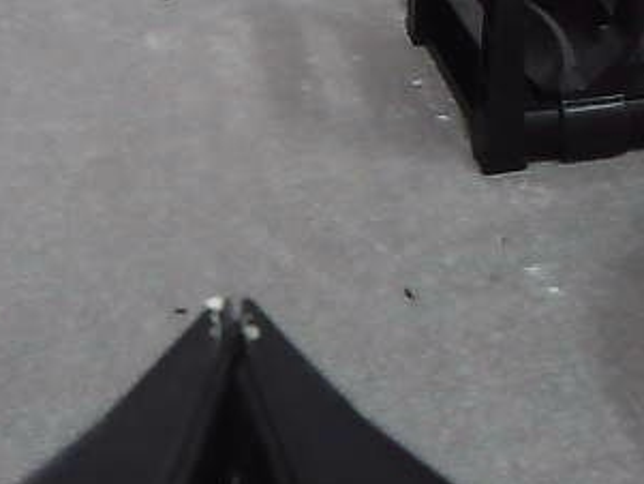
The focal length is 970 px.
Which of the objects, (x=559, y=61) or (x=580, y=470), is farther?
(x=559, y=61)

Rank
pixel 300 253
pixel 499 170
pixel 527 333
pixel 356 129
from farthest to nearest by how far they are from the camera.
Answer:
pixel 356 129 → pixel 499 170 → pixel 300 253 → pixel 527 333

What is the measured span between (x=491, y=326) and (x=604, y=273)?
1.79 inches

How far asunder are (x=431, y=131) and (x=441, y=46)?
56mm

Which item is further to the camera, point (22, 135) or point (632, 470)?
point (22, 135)

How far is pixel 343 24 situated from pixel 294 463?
39.5 centimetres

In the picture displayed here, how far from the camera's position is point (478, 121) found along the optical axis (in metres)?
0.37

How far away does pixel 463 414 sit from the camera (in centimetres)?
27.7

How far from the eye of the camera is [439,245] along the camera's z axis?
0.33m

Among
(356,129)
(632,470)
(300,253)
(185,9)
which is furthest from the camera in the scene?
(185,9)

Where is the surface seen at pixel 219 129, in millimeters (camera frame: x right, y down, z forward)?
(-42, -46, 393)

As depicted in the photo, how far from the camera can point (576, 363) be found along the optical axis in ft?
0.96

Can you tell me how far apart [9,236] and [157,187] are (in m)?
0.06

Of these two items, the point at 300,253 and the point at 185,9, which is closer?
the point at 300,253

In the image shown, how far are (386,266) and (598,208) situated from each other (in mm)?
80

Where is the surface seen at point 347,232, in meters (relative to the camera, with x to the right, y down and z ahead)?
(0.009, -0.003, 0.340)

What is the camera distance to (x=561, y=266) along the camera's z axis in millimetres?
324

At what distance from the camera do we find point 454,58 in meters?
0.40

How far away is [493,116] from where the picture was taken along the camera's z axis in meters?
0.35

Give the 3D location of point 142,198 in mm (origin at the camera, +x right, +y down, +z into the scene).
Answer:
(-67, -16, 358)

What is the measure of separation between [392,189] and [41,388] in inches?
5.69

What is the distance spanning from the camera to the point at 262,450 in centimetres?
9.8

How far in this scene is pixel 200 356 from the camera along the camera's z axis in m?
0.11
